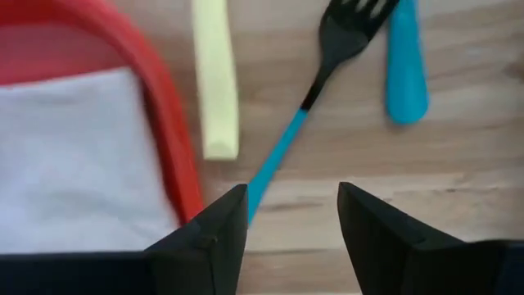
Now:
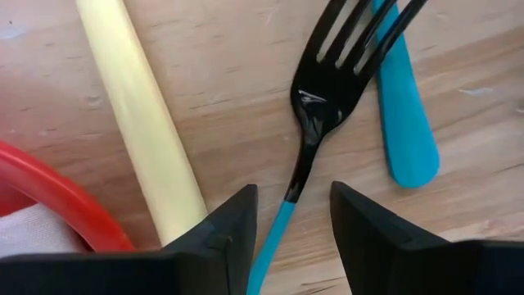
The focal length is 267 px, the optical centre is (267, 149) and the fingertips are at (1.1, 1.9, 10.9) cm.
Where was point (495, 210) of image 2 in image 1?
[472, 163]
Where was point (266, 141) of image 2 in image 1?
[293, 61]
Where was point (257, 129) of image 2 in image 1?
[289, 49]
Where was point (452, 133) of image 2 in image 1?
[443, 85]
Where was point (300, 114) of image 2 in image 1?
[323, 43]
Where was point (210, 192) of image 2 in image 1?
[243, 97]
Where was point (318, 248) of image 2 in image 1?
[318, 166]
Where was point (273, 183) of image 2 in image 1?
[291, 96]
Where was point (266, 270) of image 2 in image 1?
[270, 177]
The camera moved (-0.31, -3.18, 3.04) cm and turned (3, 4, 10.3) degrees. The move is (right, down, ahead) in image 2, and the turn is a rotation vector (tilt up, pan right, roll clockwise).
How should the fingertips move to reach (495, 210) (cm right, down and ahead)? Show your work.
Same point in image 1: (472, 163)
Lens distortion: small
Corrected for the turn = (472, 163) rotated by (-3, -4, -10.3) degrees = (444, 142)
Parallax in y = 142 − 210 = -68 px
Pixels from centre = 142 − 149 = -7 px
Depth = (focal length × move down − pixels from centre × move ahead) ÷ parallax = (267 × (-3.18) − (-7) × 3.04) ÷ (-68) = (-849.06 − (-21.28)) ÷ (-68) = -827.78 ÷ (-68) = 12.2 cm
Right of the camera ≈ 10.6 cm
Down from the camera ≈ 2.8 cm
From the fingertips = (right, down, depth) − fingertips = (10.6, 2.8, 12.2) − (1.1, 1.9, 10.9) = (9.5, 0.9, 1.3) cm
Is that point where the fingertips would close? no
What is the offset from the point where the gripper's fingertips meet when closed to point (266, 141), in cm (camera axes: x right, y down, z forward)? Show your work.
Same point in image 1: (293, 61)
Lens distortion: small
Corrected for the turn = (293, 61) rotated by (-3, -4, -10.3) degrees = (260, 75)
Parallax in y = 75 − 141 = -66 px
Pixels from centre = 75 − 149 = -74 px
Depth = (focal length × move down − pixels from centre × move ahead) ÷ parallax = (267 × (-3.18) − (-74) × 3.04) ÷ (-66) = (-849.06 − (-224.96)) ÷ (-66) = -624.1 ÷ (-66) = 9.5 cm
Right of the camera = (x − centre x) × depth ÷ focal length = (266 − 267) × 9.5 ÷ 267 = 0.0 cm
Down from the camera = (y − centre y) × depth ÷ focal length = (141 − 149) × 9.5 ÷ 267 = -0.3 cm
From the fingertips = (right, down, depth) − fingertips = (0.0, -0.3, 9.5) − (1.1, 1.9, 10.9) = (-1.1, -2.2, -1.4) cm
Is that point where the fingertips would close? no
